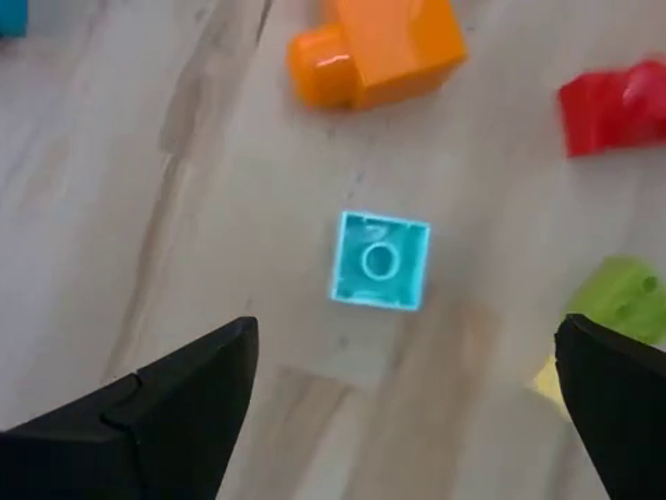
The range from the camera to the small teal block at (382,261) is 16.1 cm.
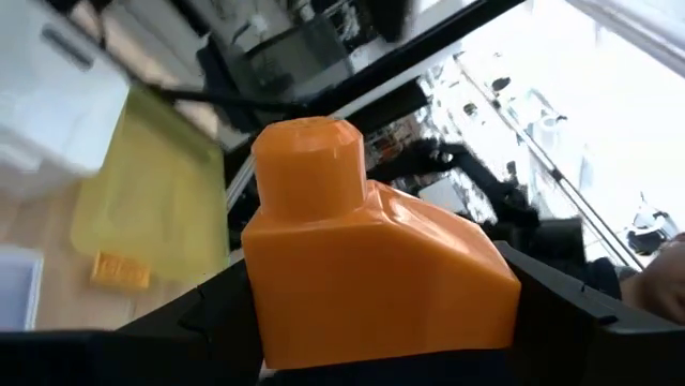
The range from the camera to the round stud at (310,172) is 7.3 cm.
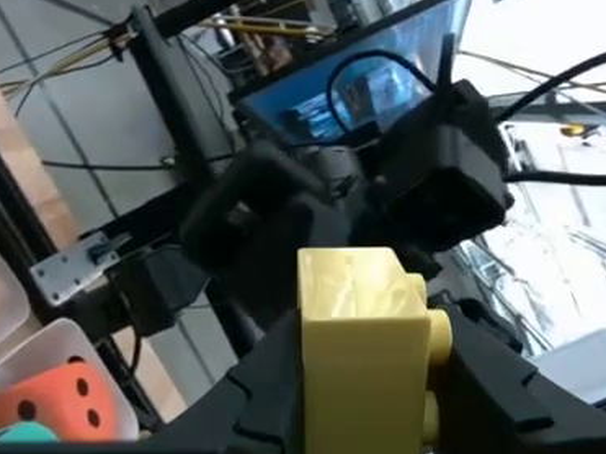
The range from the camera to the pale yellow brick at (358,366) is 7.8 cm.
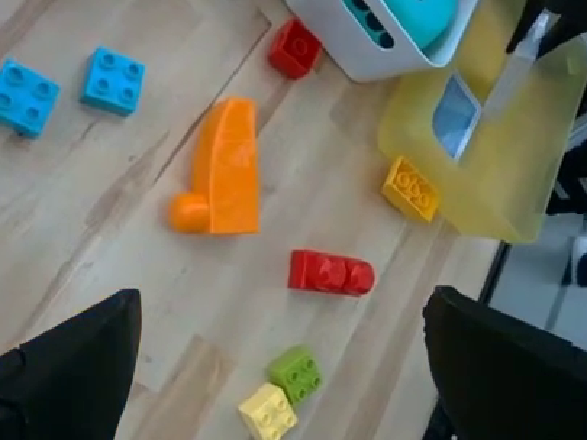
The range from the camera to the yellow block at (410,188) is 44.4 cm.
